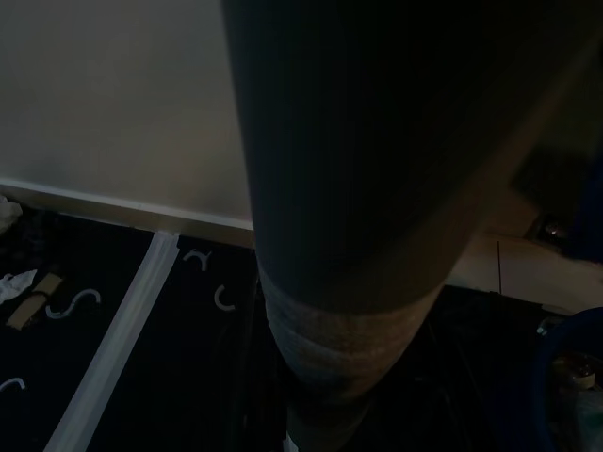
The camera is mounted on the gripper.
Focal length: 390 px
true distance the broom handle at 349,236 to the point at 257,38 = 0.05 meters.
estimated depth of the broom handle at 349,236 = 0.06 meters.
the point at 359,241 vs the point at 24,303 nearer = The point at 359,241.
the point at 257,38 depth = 0.08 meters.
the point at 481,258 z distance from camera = 0.82 meters.
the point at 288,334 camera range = 0.06 meters.
